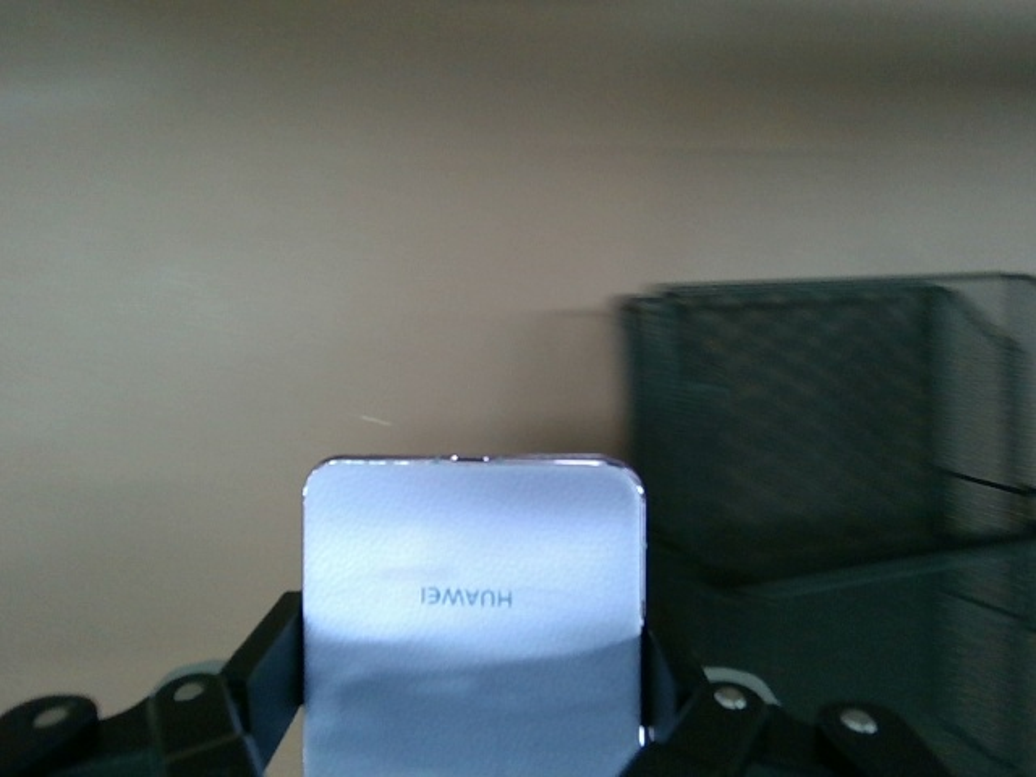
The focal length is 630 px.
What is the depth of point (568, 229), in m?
0.40
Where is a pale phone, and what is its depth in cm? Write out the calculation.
Location: (473, 586)
Edge pixels: (303, 616), (641, 616)
Size in pixels = 641 − 303 = 338 px
True size ≈ 7.2 cm
Distance = focal length × true size ÷ size in pixels = 630 × 7.2 ÷ 338 = 13.4 cm
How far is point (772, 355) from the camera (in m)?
0.42
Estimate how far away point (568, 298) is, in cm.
39.8
